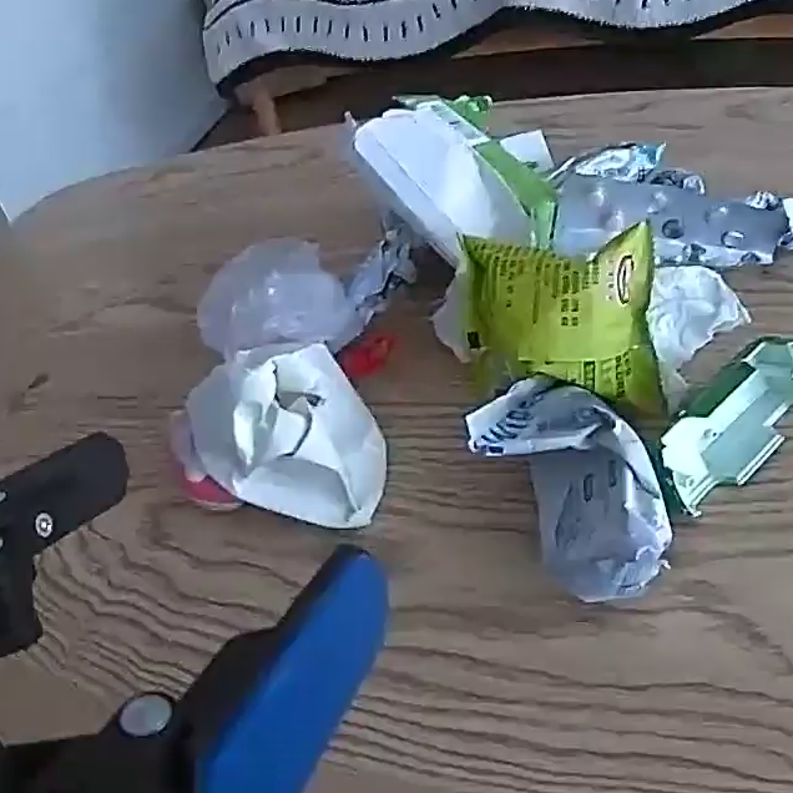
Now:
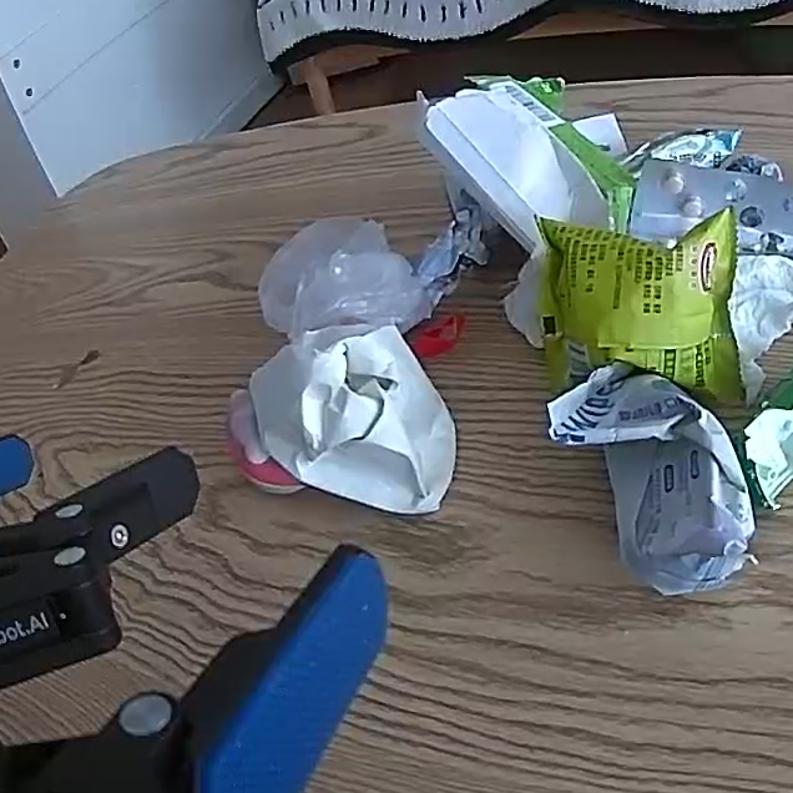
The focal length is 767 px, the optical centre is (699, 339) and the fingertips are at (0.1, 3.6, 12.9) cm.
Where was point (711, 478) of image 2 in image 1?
[626, 486]
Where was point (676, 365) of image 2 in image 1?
[596, 377]
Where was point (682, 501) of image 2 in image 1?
[600, 510]
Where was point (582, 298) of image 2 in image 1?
[502, 313]
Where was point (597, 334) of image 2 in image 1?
[518, 348]
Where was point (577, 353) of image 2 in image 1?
[500, 367]
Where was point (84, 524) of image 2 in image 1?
[7, 513]
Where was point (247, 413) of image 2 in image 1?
[185, 433]
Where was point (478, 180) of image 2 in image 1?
[404, 199]
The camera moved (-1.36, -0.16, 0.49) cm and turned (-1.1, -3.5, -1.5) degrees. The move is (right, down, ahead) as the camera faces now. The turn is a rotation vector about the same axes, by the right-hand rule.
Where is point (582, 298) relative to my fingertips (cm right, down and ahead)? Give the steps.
Same point in image 1: (502, 313)
Lens distortion: too large to triangulate
Estimated depth ≈ 29.1 cm
Right of the camera = (x - centre x) · depth / focal length = (582 - 699) · 29.1 / 767 = -4.4 cm
Down from the camera = (y - centre y) · depth / focal length = (298 - 339) · 29.1 / 767 = -1.6 cm
From the fingertips = (right, down, depth) - fingertips = (-4.4, -1.6, 29.1) - (0.1, 3.6, 12.9) = (-4.5, -5.2, 16.2) cm
Would the fingertips close on that exact spot? no
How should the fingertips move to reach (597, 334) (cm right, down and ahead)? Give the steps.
Same point in image 1: (518, 348)
Lens distortion: too large to triangulate
Estimated depth ≈ 28.8 cm
Right of the camera = (x - centre x) · depth / focal length = (597 - 699) · 28.8 / 767 = -3.8 cm
Down from the camera = (y - centre y) · depth / focal length = (334 - 339) · 28.8 / 767 = -0.2 cm
From the fingertips = (right, down, depth) - fingertips = (-3.8, -0.2, 28.8) - (0.1, 3.6, 12.9) = (-3.9, -3.8, 15.9) cm
Would the fingertips close on that exact spot? no
